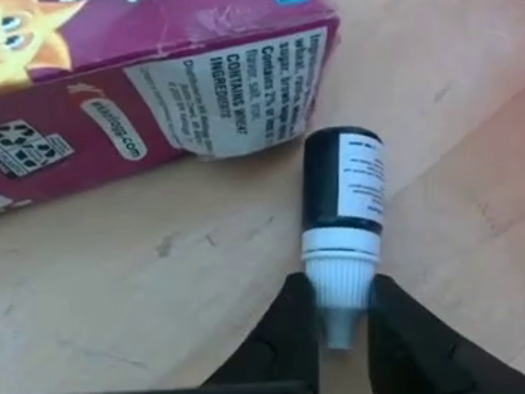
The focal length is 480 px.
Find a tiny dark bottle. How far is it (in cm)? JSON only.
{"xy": [342, 197], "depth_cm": 10.8}
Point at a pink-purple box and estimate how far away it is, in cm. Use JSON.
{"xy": [41, 70], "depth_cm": 8.3}
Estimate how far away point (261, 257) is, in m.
0.122
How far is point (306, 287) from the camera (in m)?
0.097
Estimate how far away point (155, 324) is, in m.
0.116
